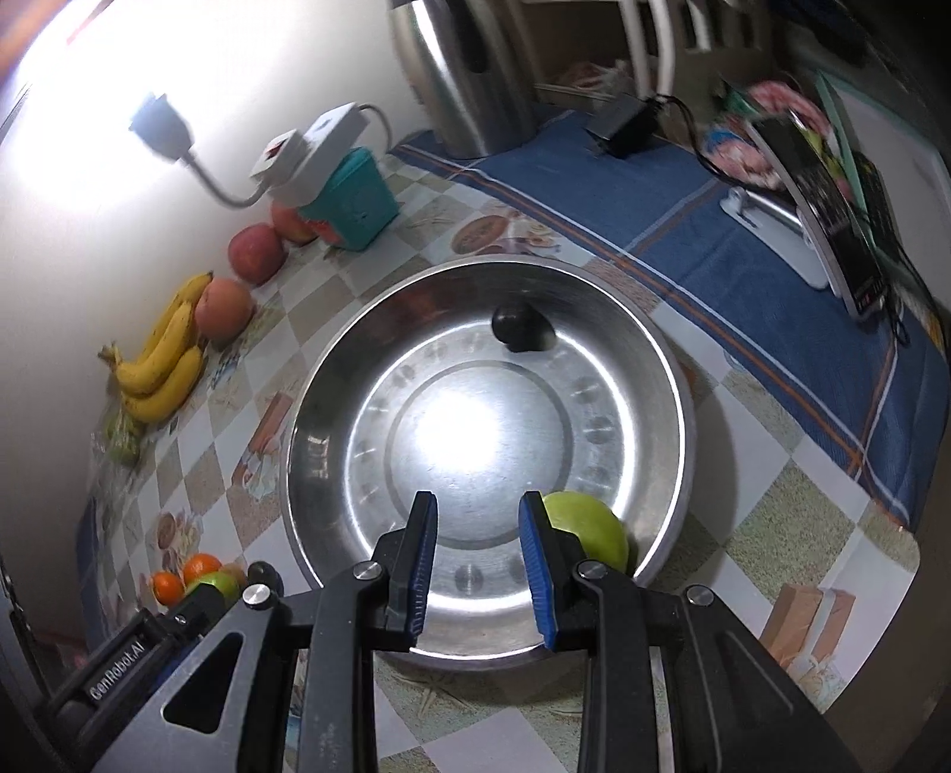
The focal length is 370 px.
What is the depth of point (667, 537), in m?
0.130
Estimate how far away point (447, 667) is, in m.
0.133
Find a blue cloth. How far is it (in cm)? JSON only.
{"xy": [743, 250], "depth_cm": 20.1}
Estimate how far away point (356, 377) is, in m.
0.243
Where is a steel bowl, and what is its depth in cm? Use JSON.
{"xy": [309, 417], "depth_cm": 22.5}
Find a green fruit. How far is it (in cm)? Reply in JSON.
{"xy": [589, 530], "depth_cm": 13.7}
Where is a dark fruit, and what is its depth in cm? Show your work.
Location: (520, 327)
Opposite edges: (497, 307), (546, 350)
Size in the image = √((546 − 497)² + (350 − 307)²) = 65 px
Real size ≈ 4.0 cm
Distance from the camera = focal length × real size / size in the image = 370 × 4.0 / 65 = 22.8 cm
